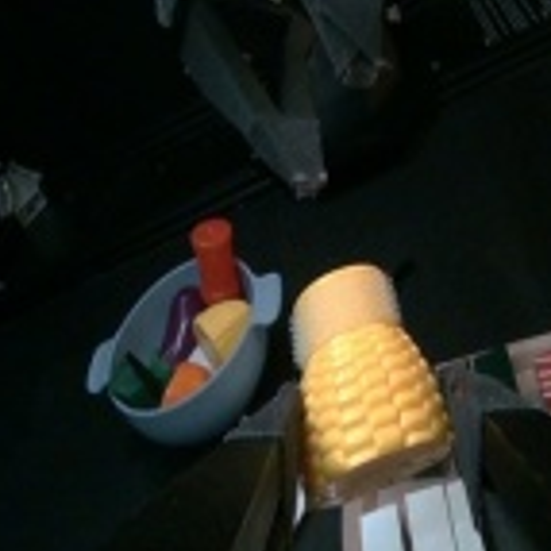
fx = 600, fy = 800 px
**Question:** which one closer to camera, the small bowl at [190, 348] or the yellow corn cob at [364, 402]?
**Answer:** The yellow corn cob

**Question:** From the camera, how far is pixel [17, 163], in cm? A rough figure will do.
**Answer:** 78 cm

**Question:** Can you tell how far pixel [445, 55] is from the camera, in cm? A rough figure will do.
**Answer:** 63 cm

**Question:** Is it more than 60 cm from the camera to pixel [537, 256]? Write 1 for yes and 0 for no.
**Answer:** 0

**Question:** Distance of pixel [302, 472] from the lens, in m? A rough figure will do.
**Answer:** 0.13 m

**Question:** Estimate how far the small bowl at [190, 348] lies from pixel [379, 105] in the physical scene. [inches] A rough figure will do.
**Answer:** 10 in

